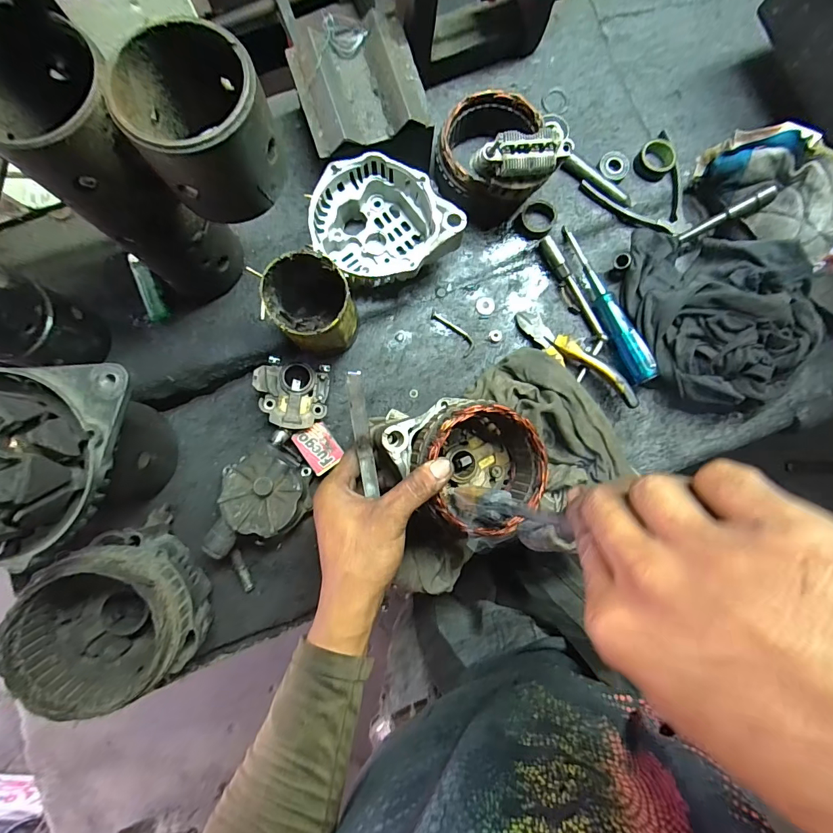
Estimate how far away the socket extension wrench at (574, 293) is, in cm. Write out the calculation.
Edges: (541, 238), (607, 340)
Real size across the view ≈ 13.8 cm
Apparent size = √((607 - 541)² + (340 - 238)²) = 121 px
Focal length ≈ 420 px
Distance = focal length · real size / apparent size = 420 · 13.8 / 121 = 47.9 cm
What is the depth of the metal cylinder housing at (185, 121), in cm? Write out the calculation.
Edges: (135, 32), (274, 203)
Real size across the view ≈ 14.8 cm
Apparent size = √((274 - 135)² + (203 - 32)²) = 220 px
Distance = focal length · real size / apparent size = 420 · 14.8 / 220 = 28.3 cm
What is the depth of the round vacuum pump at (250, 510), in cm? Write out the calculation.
Edges: (287, 453), (210, 558)
Real size across the view ≈ 13.4 cm
Apparent size = √((287 - 210)² + (558 - 453)²) = 130 px
Distance = focal length · real size / apparent size = 420 · 13.4 / 130 = 43.3 cm
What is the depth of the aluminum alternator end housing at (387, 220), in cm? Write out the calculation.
Edges: (307, 221), (467, 221)
Real size across the view ≈ 16.9 cm
Apparent size = 467 - 307 = 160 px
Distance = focal length · real size / apparent size = 420 · 16.9 / 160 = 44.4 cm
